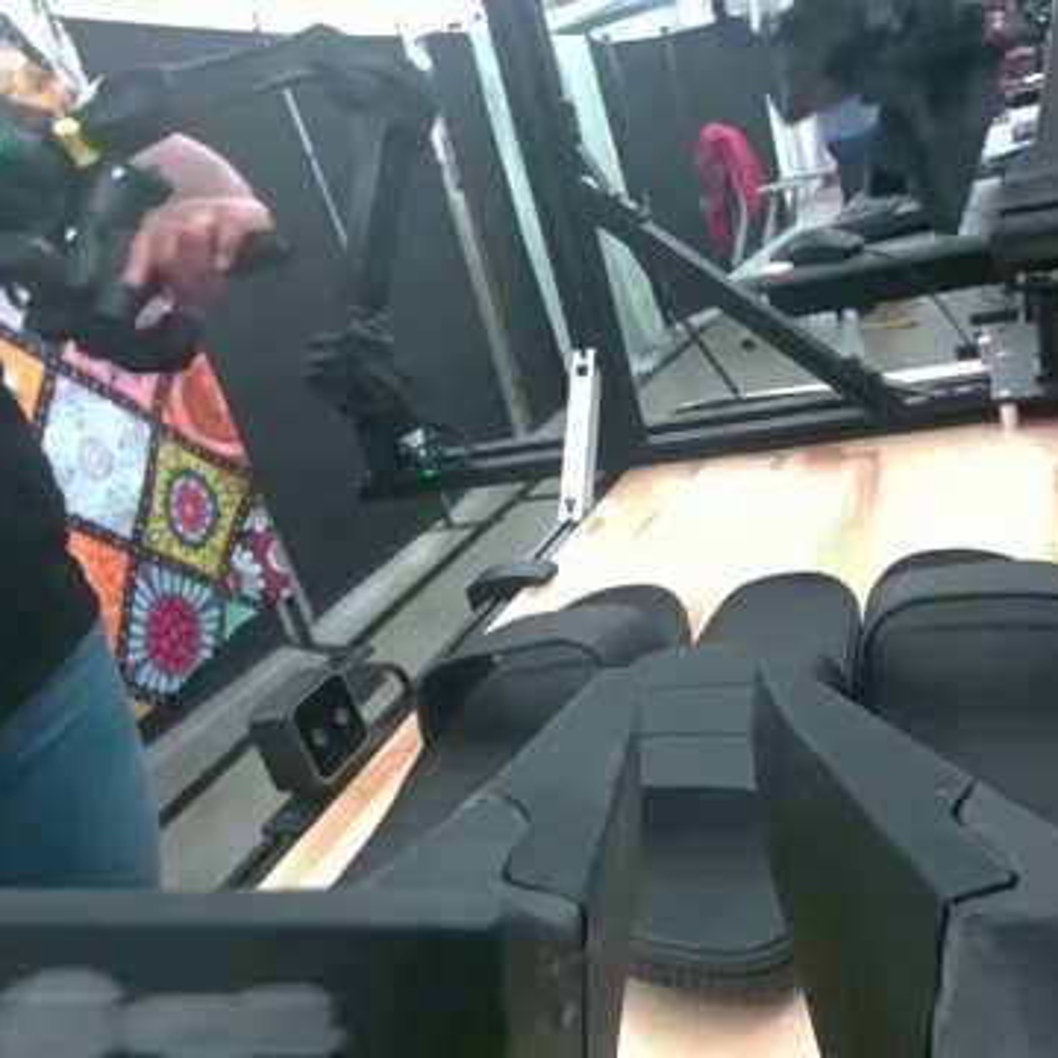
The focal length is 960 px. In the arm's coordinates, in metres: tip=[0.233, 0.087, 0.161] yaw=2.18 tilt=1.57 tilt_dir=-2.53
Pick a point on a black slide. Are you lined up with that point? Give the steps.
Black slide: at (1000, 677)
Going straight down, the gripper lands: below the picture
Error right in the picture ≈ 0.106 m
Error up in the picture ≈ 0.219 m
Picture right, in the arm's axes = (cos(yaw), sin(yaw)) = (cos(2.18), sin(2.18)) = (-0.572, 0.820)
Picture up, in the arm's axes = (-sin(yaw), cos(yaw)) = (-0.820, -0.572)
Move = error right * picture right + error up * picture up = 0.106 * (-0.572, 0.820) + 0.219 * (-0.820, -0.572) = (-0.240, -0.038) m
Goal = tip + move = (0.233, 0.087) + (-0.240, -0.038) = (-0.007, 0.049) m
Distance to move = sqrt((-0.240)^2 + (-0.038)^2) = 0.243 m
Lined up (within 0.02 m)? 0.243 >= 0.02, so no
